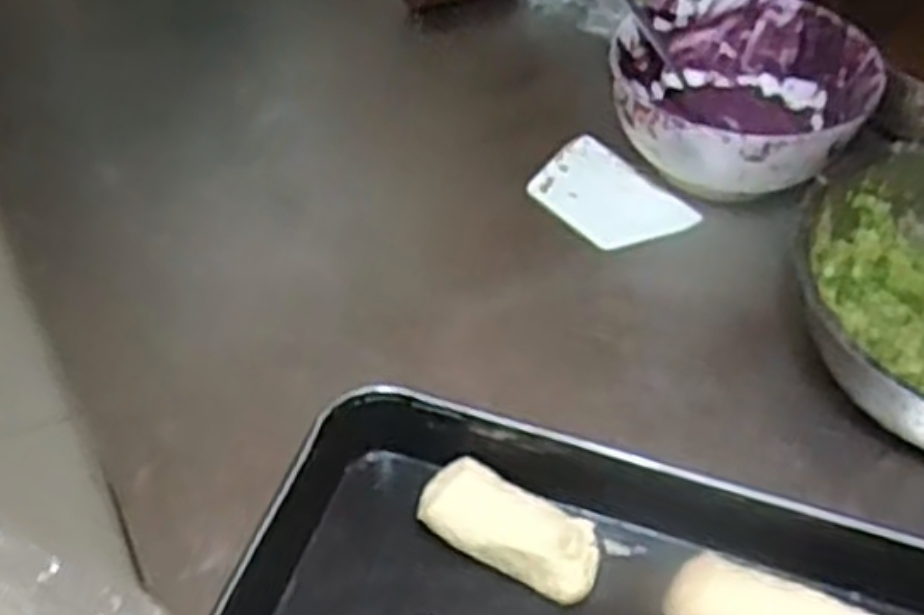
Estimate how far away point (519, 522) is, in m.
0.565
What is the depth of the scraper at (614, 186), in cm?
79.0
